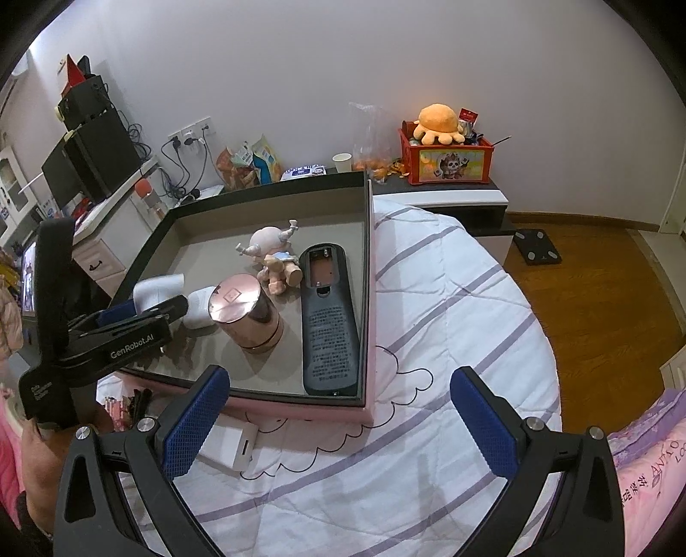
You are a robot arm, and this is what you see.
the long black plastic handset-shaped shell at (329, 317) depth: 208 mm.
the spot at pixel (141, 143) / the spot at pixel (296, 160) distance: 833 mm.
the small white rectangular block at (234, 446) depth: 154 mm.
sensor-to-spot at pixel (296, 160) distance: 1051 mm.
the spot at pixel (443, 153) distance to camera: 777 mm.
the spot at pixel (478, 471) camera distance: 127 mm.
